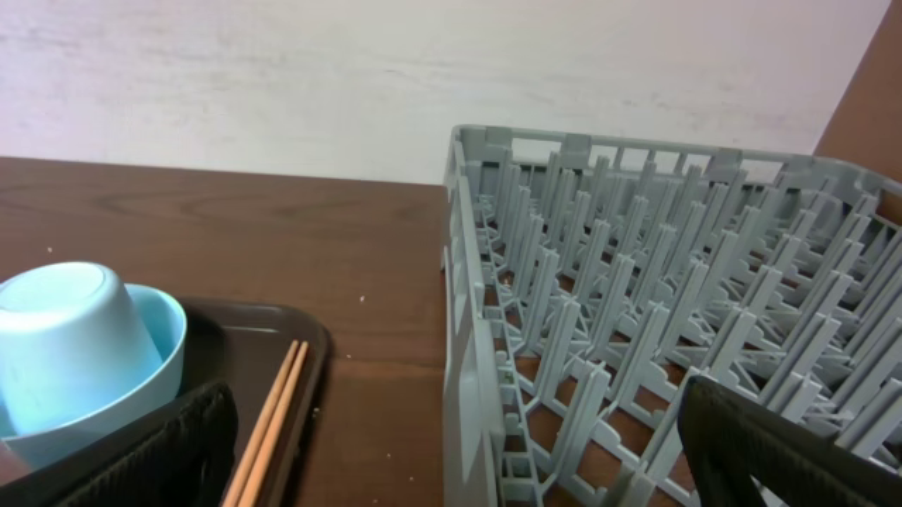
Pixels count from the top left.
Q: What move in the plane normal to the approach direction makes the tool tip face the small light-blue bowl at (42,448) head-on?
A) left 0.19m and down 0.10m
B) right 0.19m and down 0.10m
C) left 0.19m and up 0.10m
D) right 0.19m and up 0.10m
A: A
Q: find the forward offset of the wooden chopstick at (274,392) from the fingertips along the gripper's axis
A) 0.27m
B) 0.47m
C) 0.15m
A: C
Q: how much further does the gripper need to advance to be level with the brown serving tray at (243,333)
A) 0.21m
B) 0.42m
A: A
Q: does the tool need to go right to center on the wooden chopstick at (274,392)
A) No
B) Yes
A: A
